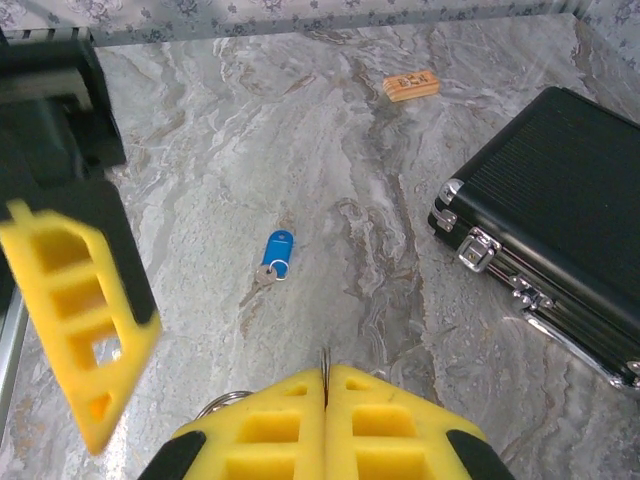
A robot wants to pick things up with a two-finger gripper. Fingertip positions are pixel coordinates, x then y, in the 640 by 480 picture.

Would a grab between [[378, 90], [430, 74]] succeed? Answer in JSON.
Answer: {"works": true}

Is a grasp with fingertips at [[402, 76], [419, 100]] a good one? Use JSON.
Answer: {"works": true}

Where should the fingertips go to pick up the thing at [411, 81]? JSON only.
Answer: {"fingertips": [[403, 72], [418, 105]]}

